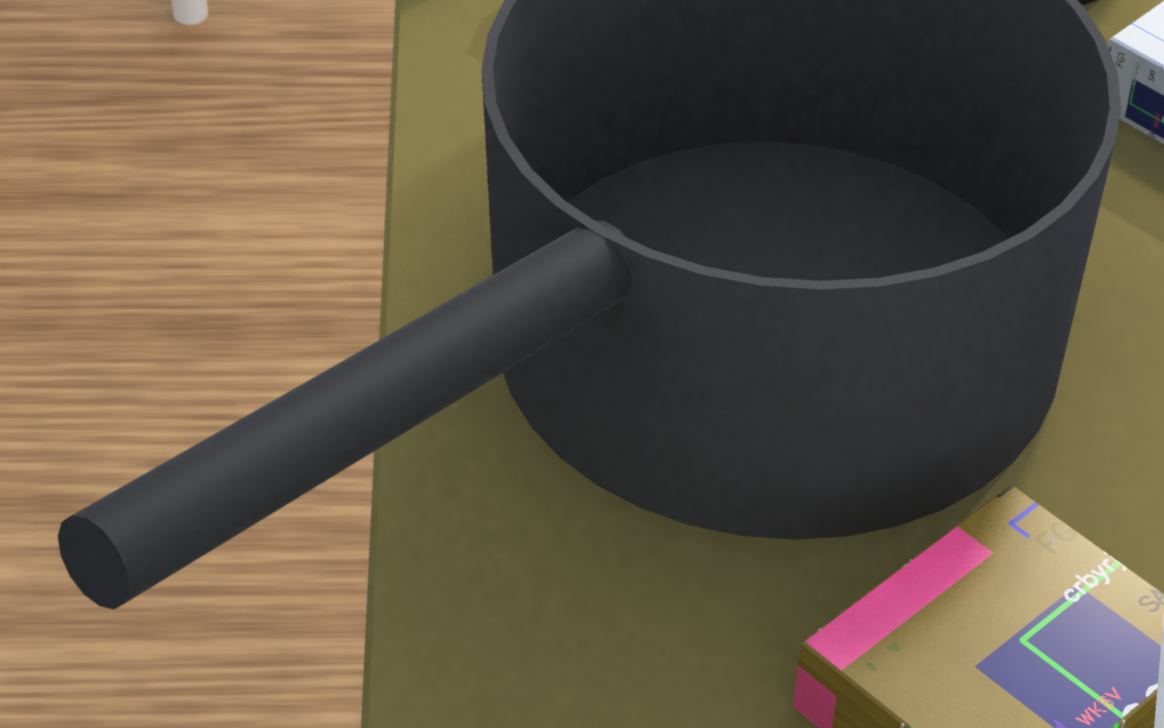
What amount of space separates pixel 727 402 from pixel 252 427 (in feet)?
0.484

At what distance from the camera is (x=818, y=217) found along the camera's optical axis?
2.608ft

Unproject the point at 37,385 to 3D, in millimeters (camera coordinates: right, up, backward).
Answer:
(-385, -15, -1854)

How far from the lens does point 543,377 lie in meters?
0.714

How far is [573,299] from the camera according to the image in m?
0.639

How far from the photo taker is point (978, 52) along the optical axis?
0.766 m

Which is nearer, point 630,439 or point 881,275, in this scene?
point 630,439

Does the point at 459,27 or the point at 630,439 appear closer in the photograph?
the point at 630,439

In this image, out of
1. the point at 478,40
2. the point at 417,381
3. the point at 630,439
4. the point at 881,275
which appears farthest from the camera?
the point at 478,40

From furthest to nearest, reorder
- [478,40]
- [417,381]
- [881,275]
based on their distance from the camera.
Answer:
[478,40]
[881,275]
[417,381]

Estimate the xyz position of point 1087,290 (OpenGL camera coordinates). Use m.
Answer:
(0.150, 0.022, -0.779)

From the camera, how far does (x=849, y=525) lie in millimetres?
706

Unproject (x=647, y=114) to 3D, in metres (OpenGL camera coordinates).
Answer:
(0.020, 0.076, -0.800)

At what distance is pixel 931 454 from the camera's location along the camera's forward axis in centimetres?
69.5

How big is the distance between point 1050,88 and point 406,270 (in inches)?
7.70

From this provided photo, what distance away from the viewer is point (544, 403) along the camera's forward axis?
72.1 centimetres

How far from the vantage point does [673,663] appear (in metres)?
0.677

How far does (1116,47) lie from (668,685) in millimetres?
275

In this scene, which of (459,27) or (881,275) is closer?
(881,275)

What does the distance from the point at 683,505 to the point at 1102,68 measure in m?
0.163

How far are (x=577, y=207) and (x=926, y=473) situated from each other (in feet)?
0.508

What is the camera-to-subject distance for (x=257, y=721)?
1.647 m

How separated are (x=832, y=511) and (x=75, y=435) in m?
1.195
